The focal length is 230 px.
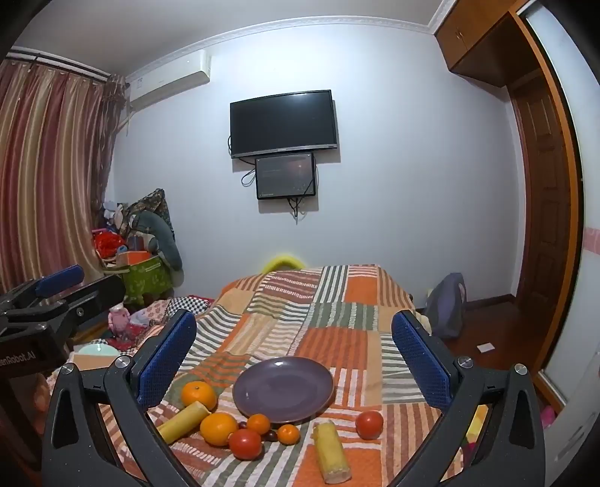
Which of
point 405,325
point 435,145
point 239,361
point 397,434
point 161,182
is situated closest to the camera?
point 405,325

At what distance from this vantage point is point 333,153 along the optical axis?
4.763ft

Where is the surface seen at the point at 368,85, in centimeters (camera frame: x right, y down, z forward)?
(53.7, -116.6, 130.5)

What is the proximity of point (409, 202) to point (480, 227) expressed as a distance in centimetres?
69.1

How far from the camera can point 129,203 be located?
68.28 inches

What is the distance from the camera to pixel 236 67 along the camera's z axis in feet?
4.57

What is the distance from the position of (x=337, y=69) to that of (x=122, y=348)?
83.66 inches

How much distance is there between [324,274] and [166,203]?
1.47 meters

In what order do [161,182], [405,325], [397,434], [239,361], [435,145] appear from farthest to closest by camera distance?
[161,182]
[435,145]
[239,361]
[397,434]
[405,325]

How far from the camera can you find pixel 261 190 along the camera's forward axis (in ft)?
4.88

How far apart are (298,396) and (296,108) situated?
1.56 meters

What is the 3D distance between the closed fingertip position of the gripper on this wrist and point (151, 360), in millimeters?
82

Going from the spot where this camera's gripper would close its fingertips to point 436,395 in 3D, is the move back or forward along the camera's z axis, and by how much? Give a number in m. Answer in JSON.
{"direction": "back", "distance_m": 0.067}

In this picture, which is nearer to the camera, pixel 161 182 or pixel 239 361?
pixel 239 361

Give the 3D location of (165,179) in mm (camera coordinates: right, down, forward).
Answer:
(-1060, -567, 1648)

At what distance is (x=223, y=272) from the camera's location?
1732 mm

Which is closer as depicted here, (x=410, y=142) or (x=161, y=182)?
(x=410, y=142)

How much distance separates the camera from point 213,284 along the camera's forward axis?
5.799 feet

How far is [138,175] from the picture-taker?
1674mm

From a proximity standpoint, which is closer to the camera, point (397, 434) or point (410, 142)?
point (397, 434)

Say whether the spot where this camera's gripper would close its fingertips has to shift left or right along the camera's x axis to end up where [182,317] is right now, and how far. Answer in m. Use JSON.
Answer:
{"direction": "left", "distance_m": 0.056}

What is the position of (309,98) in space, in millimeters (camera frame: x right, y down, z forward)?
(107, -1012, 1330)

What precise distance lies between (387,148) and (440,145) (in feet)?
1.45

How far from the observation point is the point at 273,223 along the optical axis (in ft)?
5.27

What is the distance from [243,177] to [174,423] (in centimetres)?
153.8

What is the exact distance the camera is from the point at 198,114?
1.51m

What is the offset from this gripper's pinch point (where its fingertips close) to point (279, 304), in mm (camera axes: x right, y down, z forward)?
(-47, 148, 613)
